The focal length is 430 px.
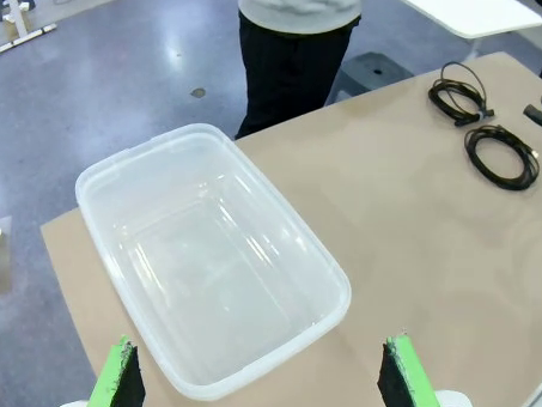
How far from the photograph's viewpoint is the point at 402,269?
0.59m

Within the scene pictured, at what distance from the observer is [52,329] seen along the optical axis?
139.3 centimetres

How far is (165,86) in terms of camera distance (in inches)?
88.46

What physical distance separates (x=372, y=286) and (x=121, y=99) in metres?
1.97

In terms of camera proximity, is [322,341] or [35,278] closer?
[322,341]

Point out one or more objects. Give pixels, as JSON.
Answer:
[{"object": "clear plastic tub", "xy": [209, 259]}]

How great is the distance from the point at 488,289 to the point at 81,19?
3131 millimetres

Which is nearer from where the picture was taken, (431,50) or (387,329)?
(387,329)

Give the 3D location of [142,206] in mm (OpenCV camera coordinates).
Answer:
(-182, 3, 601)

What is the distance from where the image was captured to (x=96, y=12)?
2832 mm

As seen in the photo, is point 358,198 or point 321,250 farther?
point 358,198

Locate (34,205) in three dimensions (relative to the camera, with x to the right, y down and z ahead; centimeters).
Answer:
(-104.8, -0.8, 173.4)

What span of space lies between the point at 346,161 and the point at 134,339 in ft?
1.42

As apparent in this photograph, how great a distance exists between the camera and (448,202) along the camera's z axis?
2.204ft

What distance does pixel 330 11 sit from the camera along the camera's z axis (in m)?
0.83

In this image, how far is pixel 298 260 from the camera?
1.647 feet

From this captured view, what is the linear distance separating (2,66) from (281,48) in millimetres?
2446

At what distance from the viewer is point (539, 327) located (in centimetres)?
53.7
